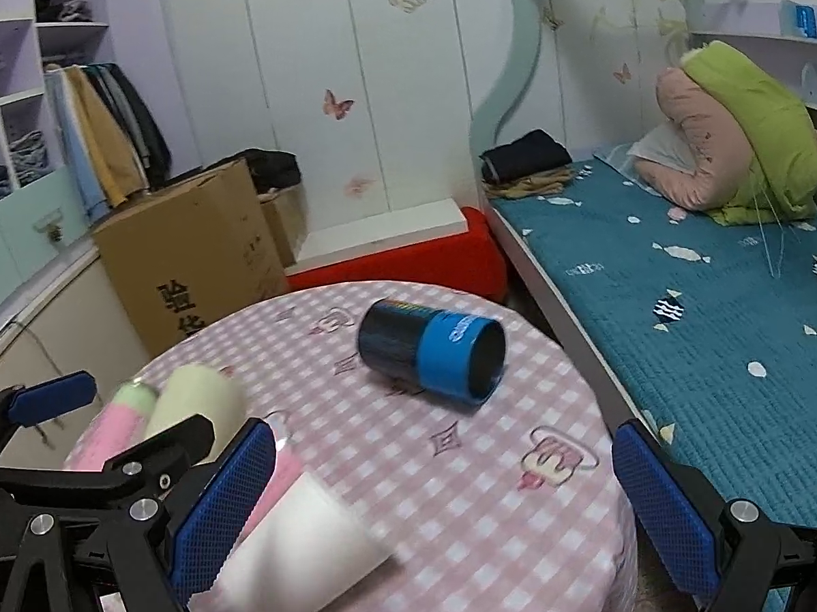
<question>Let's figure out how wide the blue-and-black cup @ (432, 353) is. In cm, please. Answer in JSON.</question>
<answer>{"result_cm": 6.6}</answer>
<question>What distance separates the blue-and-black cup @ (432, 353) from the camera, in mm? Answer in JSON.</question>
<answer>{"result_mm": 305}</answer>
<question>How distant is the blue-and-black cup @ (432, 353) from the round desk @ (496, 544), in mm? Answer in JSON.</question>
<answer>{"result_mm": 142}</answer>
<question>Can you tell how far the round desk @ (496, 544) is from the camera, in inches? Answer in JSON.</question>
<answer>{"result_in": 8.7}</answer>
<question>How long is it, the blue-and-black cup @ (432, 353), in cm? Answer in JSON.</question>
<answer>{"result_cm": 12.3}</answer>
